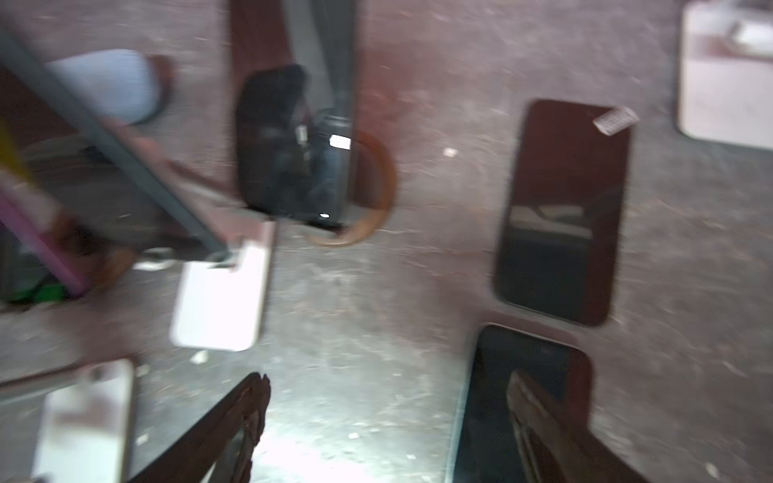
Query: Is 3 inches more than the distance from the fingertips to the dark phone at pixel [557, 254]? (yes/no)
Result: No.
